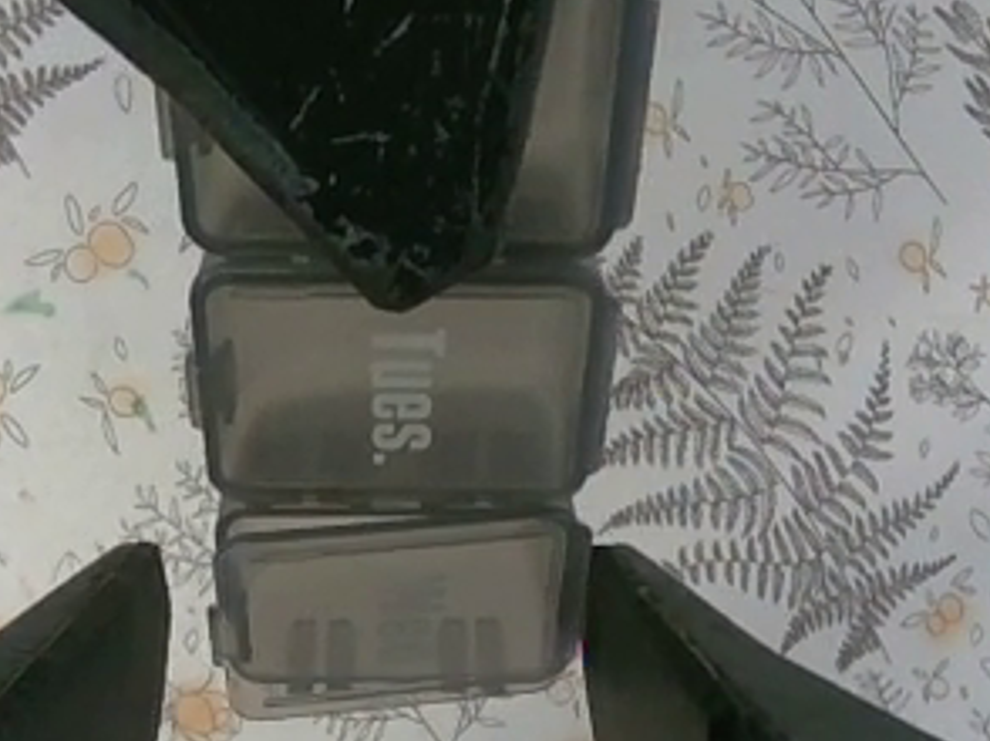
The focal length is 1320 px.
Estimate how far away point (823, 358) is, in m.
0.39
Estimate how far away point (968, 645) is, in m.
0.40
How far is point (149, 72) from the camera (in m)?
0.10
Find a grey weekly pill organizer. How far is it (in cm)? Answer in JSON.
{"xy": [335, 399], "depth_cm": 12.7}
